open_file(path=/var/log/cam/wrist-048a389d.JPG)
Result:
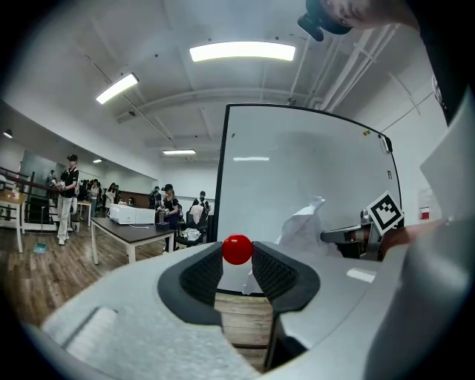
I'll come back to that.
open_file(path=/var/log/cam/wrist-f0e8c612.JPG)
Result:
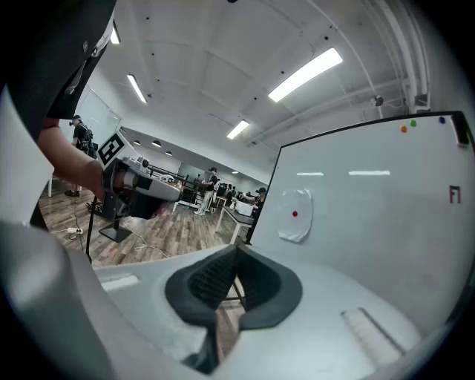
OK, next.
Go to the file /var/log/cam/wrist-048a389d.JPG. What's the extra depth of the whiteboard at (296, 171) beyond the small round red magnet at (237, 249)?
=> 32.9 cm
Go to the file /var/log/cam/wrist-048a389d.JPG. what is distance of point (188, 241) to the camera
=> 219.8 cm
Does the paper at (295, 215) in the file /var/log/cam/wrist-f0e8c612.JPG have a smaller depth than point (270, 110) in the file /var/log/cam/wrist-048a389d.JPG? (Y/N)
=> N
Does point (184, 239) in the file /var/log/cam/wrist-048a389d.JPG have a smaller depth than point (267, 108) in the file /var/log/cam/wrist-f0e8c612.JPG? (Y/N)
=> Y
